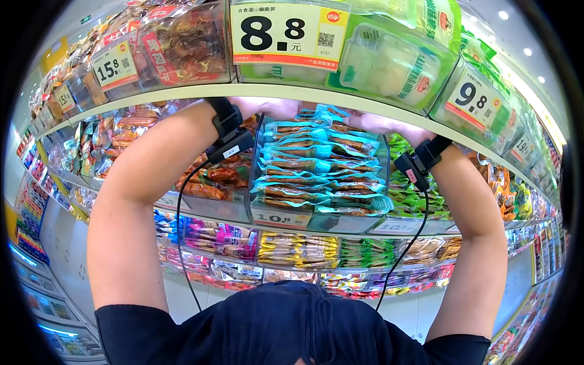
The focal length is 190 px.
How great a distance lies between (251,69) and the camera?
0.147 metres

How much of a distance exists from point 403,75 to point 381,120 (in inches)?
4.89

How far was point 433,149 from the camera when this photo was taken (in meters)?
0.188

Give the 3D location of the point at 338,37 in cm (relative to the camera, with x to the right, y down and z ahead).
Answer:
(3.7, -11.6, 10.6)

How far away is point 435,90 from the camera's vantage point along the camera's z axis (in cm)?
12.6

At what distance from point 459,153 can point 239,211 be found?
1.168ft

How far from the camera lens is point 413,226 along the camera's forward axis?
0.287 m

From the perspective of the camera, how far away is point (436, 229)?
317mm

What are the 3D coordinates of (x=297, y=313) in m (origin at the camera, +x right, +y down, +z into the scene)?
(0.011, 0.171, 0.212)

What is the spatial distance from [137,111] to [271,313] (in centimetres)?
52.8

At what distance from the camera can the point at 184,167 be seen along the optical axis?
0.191 meters

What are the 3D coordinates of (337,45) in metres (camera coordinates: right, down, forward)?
(0.038, -0.112, 0.113)

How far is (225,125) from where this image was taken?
200 mm

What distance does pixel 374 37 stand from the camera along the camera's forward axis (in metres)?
0.102

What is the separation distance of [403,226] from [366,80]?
0.863ft

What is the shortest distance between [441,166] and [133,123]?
584mm

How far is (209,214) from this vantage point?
1.066ft
